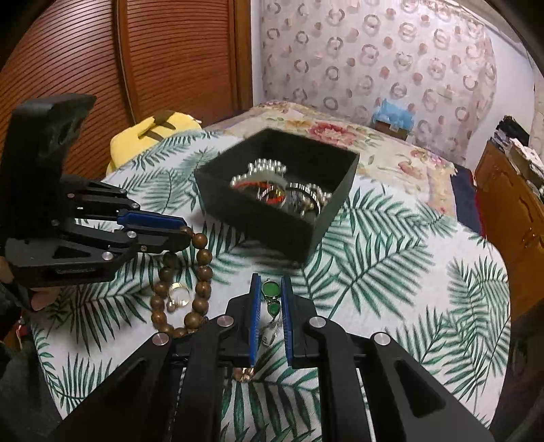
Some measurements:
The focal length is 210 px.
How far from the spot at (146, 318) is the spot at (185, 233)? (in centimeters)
around 8.5 centimeters
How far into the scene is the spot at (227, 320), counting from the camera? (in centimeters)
around 7.9 centimeters
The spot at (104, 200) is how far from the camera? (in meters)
around 0.130 meters
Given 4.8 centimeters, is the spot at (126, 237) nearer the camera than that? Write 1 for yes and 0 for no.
0
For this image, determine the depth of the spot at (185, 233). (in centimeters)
around 15.6 centimeters
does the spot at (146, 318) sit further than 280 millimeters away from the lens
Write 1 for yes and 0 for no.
0
